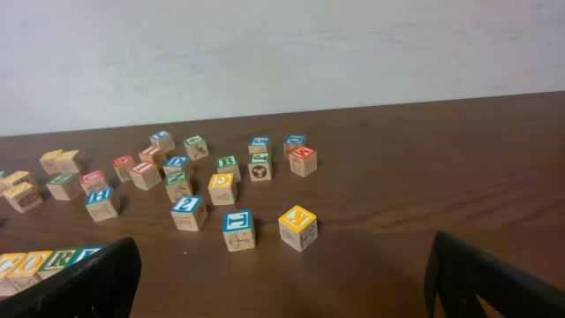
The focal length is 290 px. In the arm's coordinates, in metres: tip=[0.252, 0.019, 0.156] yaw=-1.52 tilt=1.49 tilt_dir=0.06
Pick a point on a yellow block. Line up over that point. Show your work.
Yellow block: pixel (298, 216)
Going straight down, the gripper lands: below the image
Error right in the image ≈ 0.002 m
Error up in the image ≈ 0.167 m
Image right, in the arm's axes = (cos(yaw), sin(yaw)) = (cos(-1.52), sin(-1.52)) = (0.051, -0.999)
Image up, in the arm's axes = (-sin(yaw), cos(yaw)) = (0.999, 0.051)
Move = error right × image right + error up × image up = 0.002 × (0.051, -0.999) + 0.167 × (0.999, 0.051) = (0.167, 0.007) m
Goal = tip + move = (0.252, 0.019) + (0.167, 0.007) = (0.419, 0.026) m
Distance to move = √(0.167² + 0.007²) = 0.167 m
Lined up before the move (within 0.02 m)? 0.167 ≥ 0.02, so no
